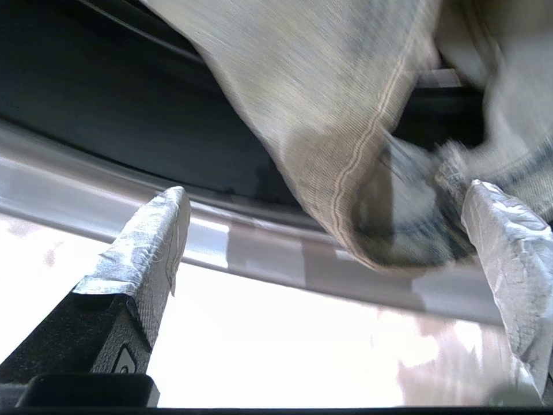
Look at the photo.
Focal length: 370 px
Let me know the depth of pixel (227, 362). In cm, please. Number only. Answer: 53.8
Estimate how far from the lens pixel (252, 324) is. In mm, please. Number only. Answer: 546
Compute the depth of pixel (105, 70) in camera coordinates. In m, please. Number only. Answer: 0.193
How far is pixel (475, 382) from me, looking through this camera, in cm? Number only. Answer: 49.1
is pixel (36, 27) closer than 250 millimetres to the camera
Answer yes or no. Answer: Yes.
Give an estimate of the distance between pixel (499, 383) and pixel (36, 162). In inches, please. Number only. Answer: 22.8
